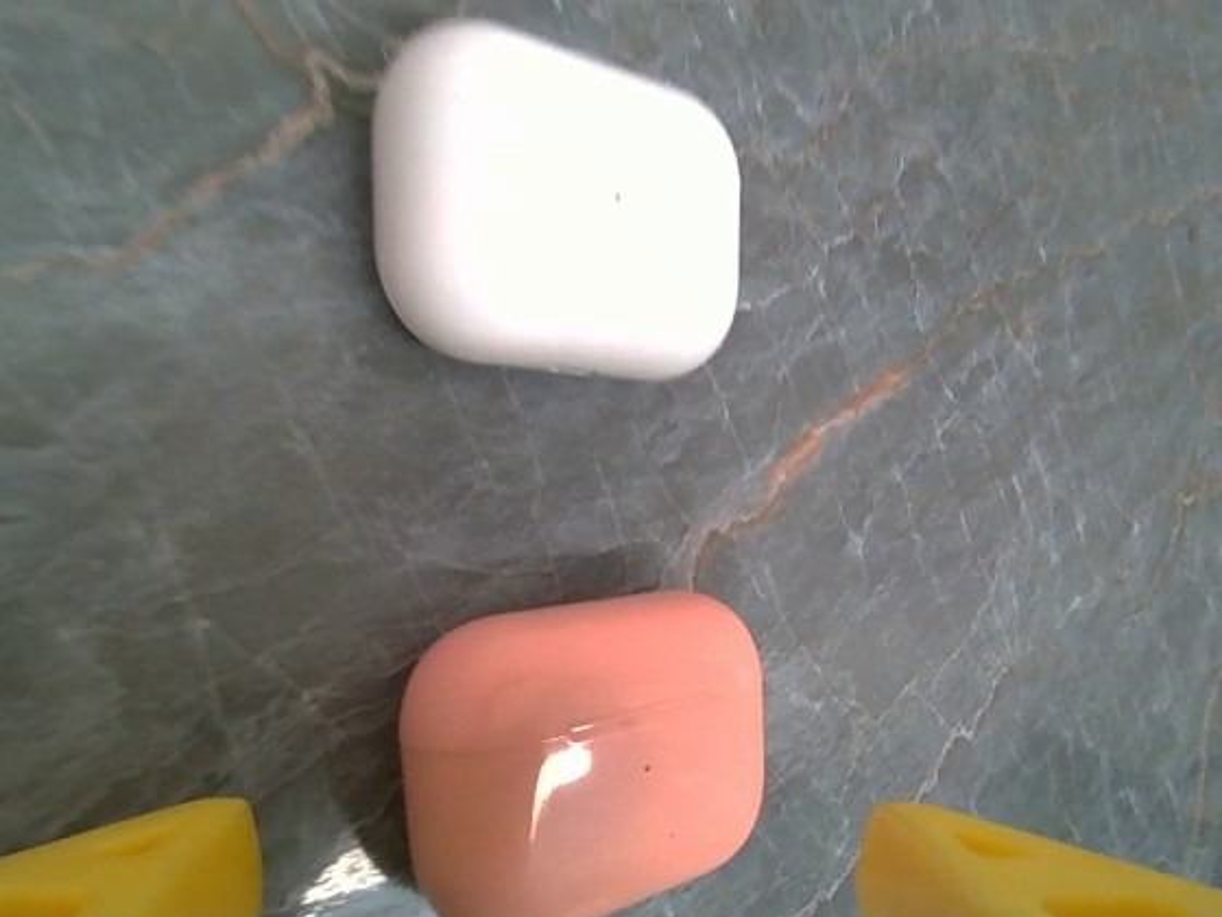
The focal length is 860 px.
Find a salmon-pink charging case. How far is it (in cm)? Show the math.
Position in the image: (581, 741)
Edge pixels: (564, 607), (606, 912)
Size in pixels = √((606 − 564)² + (912 − 607)²) = 308 px
Physical size ≈ 4.3 cm
Distance = focal length × physical size ÷ size in pixels = 860 × 4.3 ÷ 308 = 12.0 cm
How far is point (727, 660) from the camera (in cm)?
13.0
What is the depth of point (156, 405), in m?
0.104
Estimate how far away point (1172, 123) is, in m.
0.277
